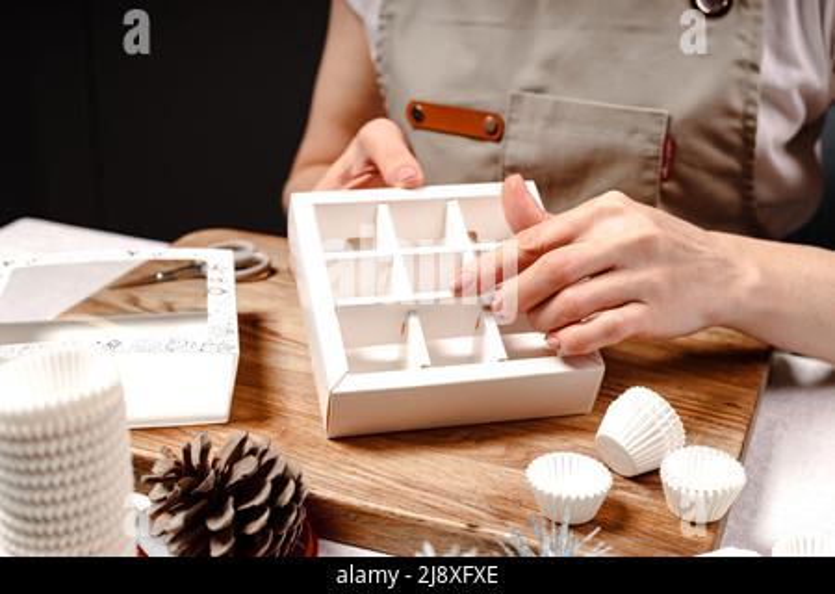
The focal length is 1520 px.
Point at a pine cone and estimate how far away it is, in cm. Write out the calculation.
Location: (227, 500)
Opposite edges: (151, 494), (303, 503)
Span in pixels = √((303 - 151)² + (503 - 494)²) = 152 px
True span ≈ 7.1 cm
Depth = focal length × true span / span in pixels = 1520 × 7.1 / 152 = 71.0 cm
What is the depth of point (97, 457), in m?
0.621
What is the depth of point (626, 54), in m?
1.005
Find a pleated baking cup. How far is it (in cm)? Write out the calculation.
Location: (639, 433)
Opposite edges: (607, 464), (667, 401)
Span in pixels = √((667 - 607)² + (464 - 401)²) = 87 px
True span ≈ 4.5 cm
Depth = focal length × true span / span in pixels = 1520 × 4.5 / 87 = 78.6 cm
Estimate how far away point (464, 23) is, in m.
1.053
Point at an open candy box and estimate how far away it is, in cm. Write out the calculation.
Location: (416, 314)
Opposite edges: (294, 203), (561, 414)
Span in pixels = √((561 - 294)² + (414 - 203)²) = 340 px
True span ≈ 18.8 cm
Depth = focal length × true span / span in pixels = 1520 × 18.8 / 340 = 84.0 cm
